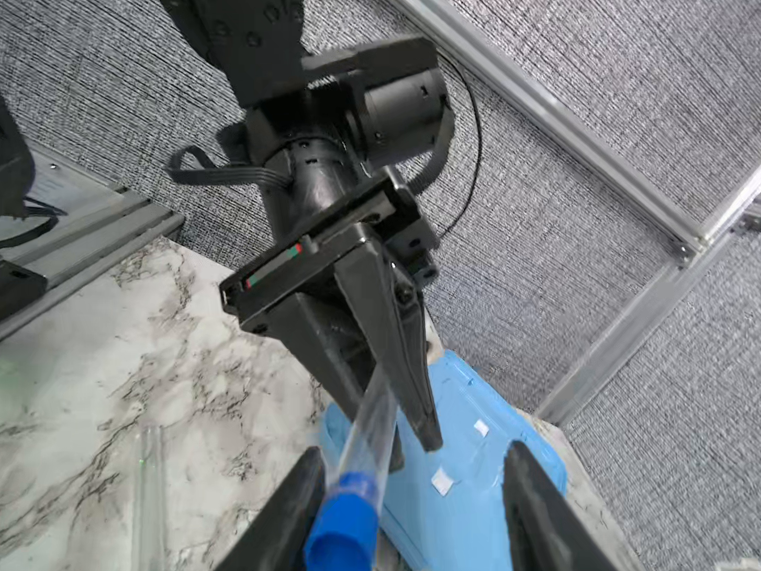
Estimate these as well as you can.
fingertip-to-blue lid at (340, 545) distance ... 25 mm
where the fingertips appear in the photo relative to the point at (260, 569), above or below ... above
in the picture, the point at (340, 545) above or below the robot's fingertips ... below
